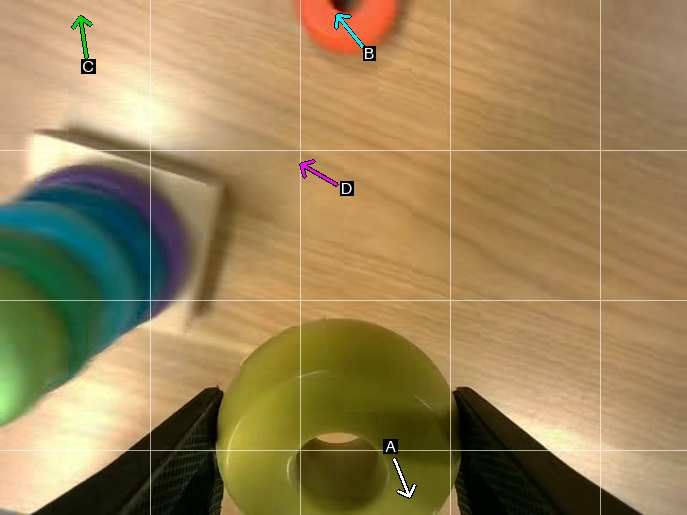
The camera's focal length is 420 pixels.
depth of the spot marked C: 185 mm
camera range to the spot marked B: 168 mm
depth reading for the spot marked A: 80 mm
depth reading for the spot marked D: 209 mm
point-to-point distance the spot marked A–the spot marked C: 227 mm
